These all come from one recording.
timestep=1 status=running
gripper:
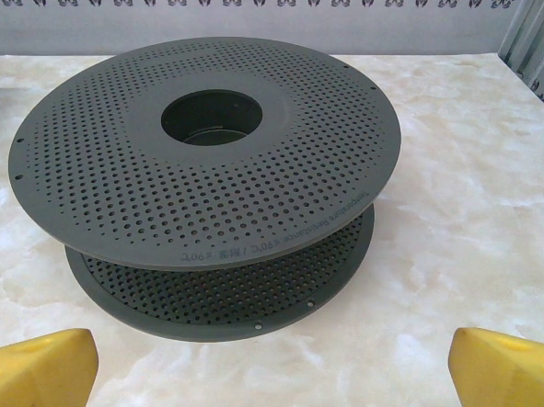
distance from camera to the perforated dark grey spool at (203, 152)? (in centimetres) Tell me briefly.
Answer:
Maybe 17.3 centimetres.
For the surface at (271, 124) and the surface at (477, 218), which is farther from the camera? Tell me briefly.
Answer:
Farther: the surface at (477, 218)
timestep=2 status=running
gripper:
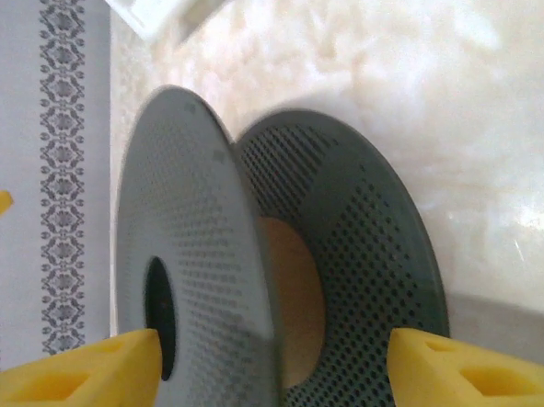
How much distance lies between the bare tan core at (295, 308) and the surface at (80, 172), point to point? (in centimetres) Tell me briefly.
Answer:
Around 65.5 centimetres.
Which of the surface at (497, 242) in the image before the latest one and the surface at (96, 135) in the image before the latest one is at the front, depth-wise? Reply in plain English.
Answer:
the surface at (96, 135) in the image before the latest one
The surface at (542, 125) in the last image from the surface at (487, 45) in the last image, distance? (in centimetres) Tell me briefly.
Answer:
roughly 2.9 centimetres
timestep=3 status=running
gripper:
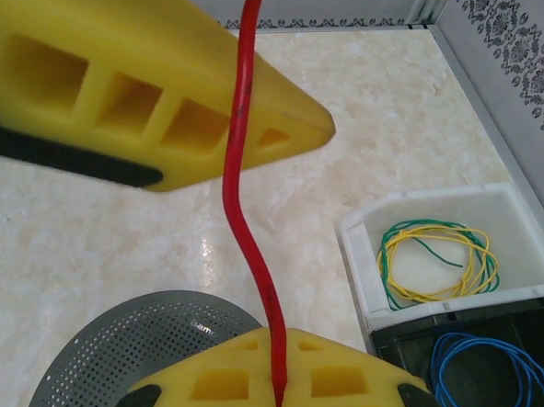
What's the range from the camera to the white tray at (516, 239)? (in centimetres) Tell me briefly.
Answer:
Estimated at 36.8 centimetres.
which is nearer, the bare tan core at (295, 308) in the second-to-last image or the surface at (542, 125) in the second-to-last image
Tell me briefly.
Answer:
The surface at (542, 125) in the second-to-last image, I think.
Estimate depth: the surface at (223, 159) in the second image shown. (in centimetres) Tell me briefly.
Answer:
Estimated at 10.1 centimetres.
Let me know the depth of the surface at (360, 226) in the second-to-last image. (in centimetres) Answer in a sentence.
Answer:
I'd say 14.1 centimetres.
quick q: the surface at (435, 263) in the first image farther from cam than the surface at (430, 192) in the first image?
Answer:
no
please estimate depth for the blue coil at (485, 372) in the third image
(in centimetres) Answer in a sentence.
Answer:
That's 35.5 centimetres.
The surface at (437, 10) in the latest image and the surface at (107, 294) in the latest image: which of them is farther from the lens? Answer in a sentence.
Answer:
I think the surface at (437, 10) in the latest image.
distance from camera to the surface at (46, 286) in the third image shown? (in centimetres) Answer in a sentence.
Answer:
I'd estimate 36.5 centimetres.
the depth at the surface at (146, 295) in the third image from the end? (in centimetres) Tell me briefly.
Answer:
18.9 centimetres or so.
